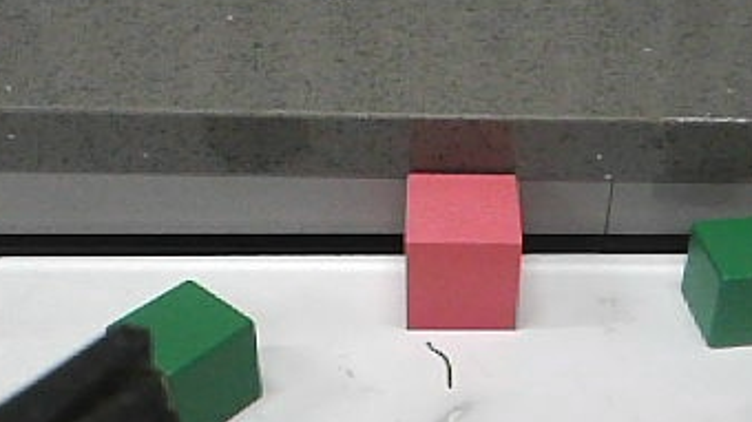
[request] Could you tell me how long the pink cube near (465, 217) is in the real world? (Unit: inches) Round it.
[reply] 3 in.
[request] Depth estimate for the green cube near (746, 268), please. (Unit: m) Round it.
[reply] 0.55 m.
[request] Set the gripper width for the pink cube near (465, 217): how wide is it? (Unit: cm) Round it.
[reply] 6 cm.
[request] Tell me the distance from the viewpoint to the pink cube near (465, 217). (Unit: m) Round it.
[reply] 0.56 m.
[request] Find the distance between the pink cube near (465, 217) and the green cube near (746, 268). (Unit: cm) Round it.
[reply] 15 cm.
